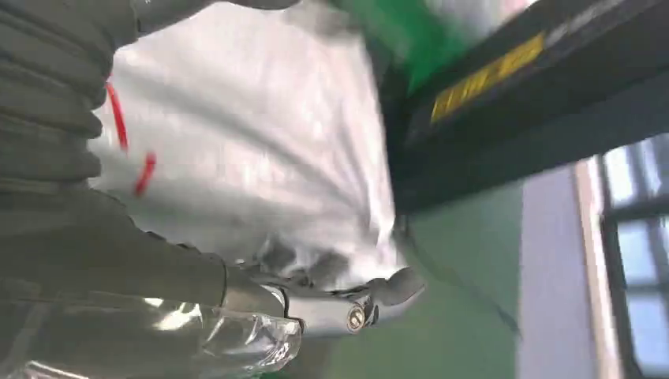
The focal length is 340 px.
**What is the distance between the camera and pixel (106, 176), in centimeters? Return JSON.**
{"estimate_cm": 24.7}

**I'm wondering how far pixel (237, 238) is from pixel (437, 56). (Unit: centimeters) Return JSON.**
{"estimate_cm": 40.2}

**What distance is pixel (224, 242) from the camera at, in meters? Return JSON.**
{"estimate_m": 0.287}

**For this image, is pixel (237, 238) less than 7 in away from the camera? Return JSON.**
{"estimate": false}

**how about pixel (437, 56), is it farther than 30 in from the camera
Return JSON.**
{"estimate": false}

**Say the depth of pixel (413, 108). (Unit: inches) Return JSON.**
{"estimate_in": 13.7}

